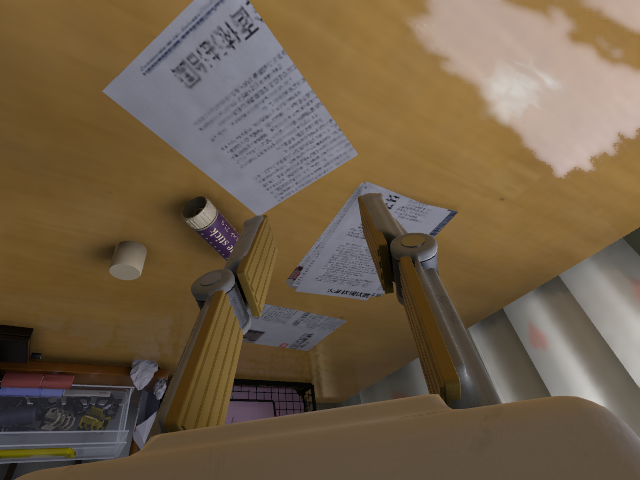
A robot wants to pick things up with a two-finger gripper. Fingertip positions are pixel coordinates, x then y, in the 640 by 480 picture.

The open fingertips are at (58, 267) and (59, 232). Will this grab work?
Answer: No

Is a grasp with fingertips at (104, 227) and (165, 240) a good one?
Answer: No

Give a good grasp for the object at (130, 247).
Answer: [[100, 248], [157, 260]]

